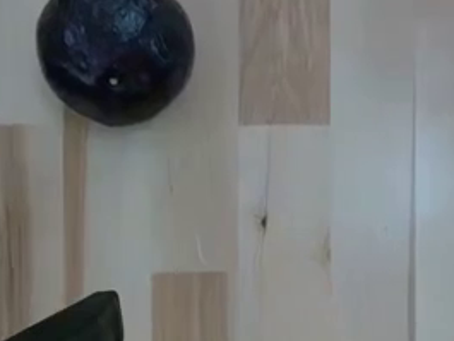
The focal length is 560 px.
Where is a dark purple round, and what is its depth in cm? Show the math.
Location: (113, 36)
Endpoints: (50, 1), (177, 91)
Span in pixels = sqrt((177 - 50)^2 + (91 - 1)^2) = 156 px
Actual span: about 6.2 cm
Depth = focal length * actual span / span in pixels = 560 * 6.2 / 156 = 22.3 cm
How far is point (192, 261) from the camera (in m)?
0.279
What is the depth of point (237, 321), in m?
0.280
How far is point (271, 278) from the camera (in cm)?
28.1
